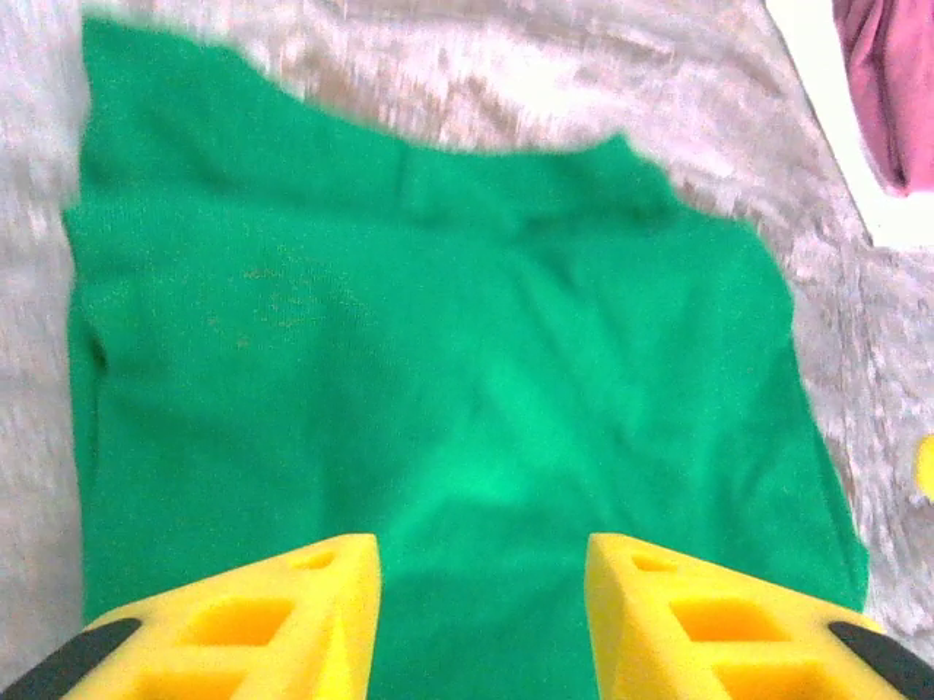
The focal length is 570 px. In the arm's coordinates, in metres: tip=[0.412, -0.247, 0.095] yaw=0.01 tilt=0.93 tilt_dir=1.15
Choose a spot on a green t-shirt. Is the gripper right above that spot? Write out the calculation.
Green t-shirt: pixel (440, 336)
Spot straight below the gripper: (362, 568)
Gap right in the picture: about 0.015 m
Gap up in the picture: about 0.062 m
Picture right, in the arm's axes = (cos(yaw), sin(yaw)) = (cos(0.01), sin(0.01)) = (1.000, 0.010)
Picture up, in the arm's axes = (-sin(yaw), cos(yaw)) = (-0.010, 1.000)
Move = gap right * picture right + gap up * picture up = 0.015 * (1.000, 0.010) + 0.062 * (-0.010, 1.000) = (0.014, 0.062) m
Target = tip + move = (0.412, -0.247) + (0.014, 0.062) = (0.426, -0.185) m
Distance to move = sqrt(0.014^2 + 0.062^2) = 0.064 m
Lined up (within 0.02 m)? 0.064 >= 0.02, so no
